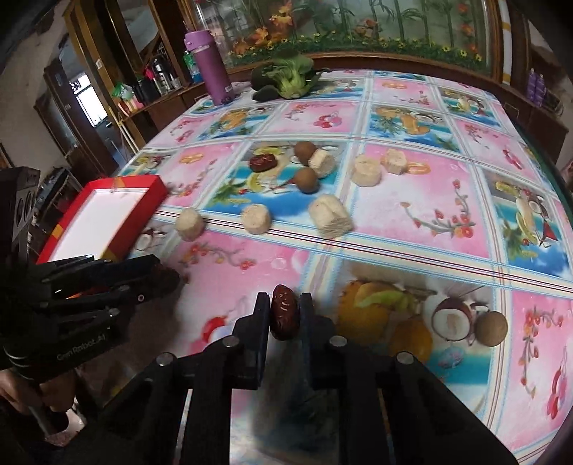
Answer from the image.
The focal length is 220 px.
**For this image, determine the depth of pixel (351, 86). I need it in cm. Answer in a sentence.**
The distance between the lens and pixel (351, 86) is 35.5 cm.

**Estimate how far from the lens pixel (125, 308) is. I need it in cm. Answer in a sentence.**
Relative to the camera, pixel (125, 308) sits at a depth of 10.2 cm.

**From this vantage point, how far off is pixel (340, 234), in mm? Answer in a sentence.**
The distance between the lens and pixel (340, 234) is 159 mm.

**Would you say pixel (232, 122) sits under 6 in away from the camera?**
no

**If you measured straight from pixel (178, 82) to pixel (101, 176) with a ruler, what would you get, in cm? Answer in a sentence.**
As the crow flies, pixel (178, 82) to pixel (101, 176) is 242.4 cm.

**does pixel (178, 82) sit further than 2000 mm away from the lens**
no

